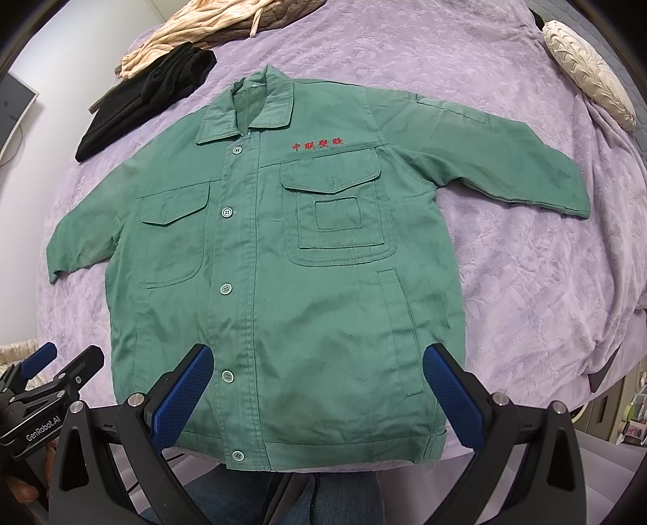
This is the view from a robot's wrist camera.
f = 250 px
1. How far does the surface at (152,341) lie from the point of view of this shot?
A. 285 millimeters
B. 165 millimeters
A
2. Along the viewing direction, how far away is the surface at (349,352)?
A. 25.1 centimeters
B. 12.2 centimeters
A
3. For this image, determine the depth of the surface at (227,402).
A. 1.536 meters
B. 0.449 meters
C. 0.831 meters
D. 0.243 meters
D
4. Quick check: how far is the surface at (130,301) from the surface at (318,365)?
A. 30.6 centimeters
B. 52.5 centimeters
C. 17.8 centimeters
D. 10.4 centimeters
A
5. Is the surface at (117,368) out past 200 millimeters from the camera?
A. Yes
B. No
A
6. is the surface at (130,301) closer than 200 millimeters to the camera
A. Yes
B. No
B
